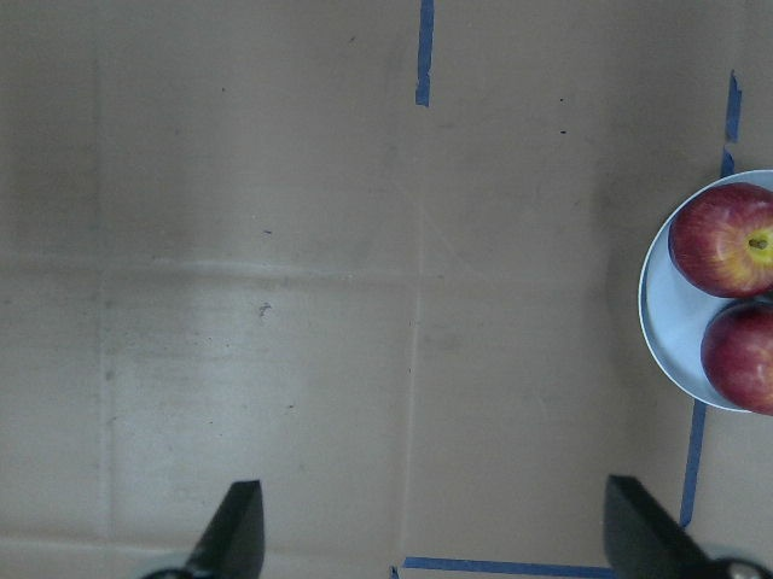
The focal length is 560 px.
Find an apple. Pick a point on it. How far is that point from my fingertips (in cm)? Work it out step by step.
Where the fingertips would meet: pixel (430, 492), depth ≈ 16.0 cm
Apple: pixel (720, 234), depth ≈ 36.3 cm
Forward = object depth − fingertip depth = 36.3 − 16.0 = 20.3 cm
Right of the fingertips ≈ 20.4 cm
Down from the fingertips ≈ -9.5 cm
Distance = √(forward² + right² + down²) = √(20.3² + 20.4² + (-9.5)²) = 30.3 cm
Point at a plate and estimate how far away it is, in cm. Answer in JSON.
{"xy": [678, 313], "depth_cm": 43.0}
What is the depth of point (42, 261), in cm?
44.6
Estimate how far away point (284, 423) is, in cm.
45.7
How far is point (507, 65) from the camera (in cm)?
42.3
